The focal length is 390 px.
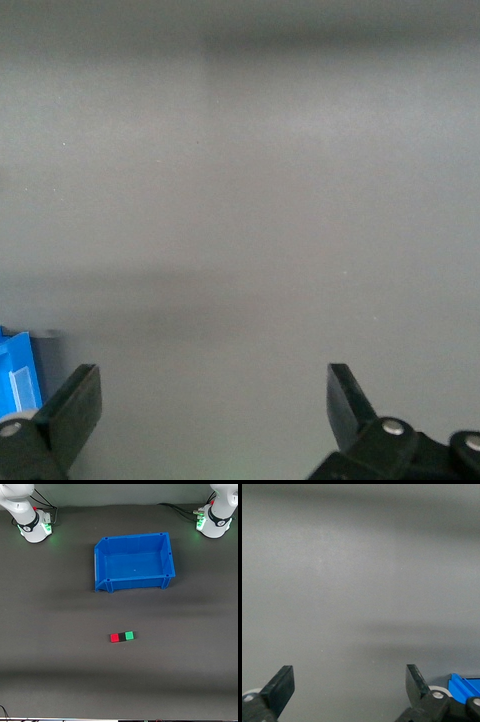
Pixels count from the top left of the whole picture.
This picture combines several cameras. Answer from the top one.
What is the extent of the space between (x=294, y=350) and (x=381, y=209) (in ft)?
0.832

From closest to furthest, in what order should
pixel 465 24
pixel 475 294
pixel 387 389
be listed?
1. pixel 465 24
2. pixel 475 294
3. pixel 387 389

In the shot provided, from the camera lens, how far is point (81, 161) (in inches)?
22.18

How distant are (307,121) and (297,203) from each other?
0.115 metres

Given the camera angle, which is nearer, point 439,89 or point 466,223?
point 439,89

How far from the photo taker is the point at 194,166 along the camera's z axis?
1.834ft

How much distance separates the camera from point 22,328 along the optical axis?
24.54 inches

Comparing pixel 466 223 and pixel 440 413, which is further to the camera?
pixel 440 413

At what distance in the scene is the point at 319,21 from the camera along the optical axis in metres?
0.514

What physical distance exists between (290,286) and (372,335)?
151 mm

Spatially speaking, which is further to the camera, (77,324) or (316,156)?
(77,324)

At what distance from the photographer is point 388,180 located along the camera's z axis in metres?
0.553

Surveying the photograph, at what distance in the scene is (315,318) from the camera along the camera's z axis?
0.600 metres

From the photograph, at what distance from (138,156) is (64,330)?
0.309 meters

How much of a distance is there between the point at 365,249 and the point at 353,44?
28.3cm

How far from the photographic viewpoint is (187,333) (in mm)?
614

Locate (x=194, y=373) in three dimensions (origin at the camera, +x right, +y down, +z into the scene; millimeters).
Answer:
(-74, 218, 628)

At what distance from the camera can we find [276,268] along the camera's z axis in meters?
0.586

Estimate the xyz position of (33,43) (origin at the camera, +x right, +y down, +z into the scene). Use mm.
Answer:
(-289, -275, 532)

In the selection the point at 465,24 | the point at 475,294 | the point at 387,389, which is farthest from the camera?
the point at 387,389

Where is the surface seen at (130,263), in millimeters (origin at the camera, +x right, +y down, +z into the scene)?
(-169, 36, 593)

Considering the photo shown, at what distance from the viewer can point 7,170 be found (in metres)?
0.570

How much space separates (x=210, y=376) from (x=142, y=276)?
19.8cm
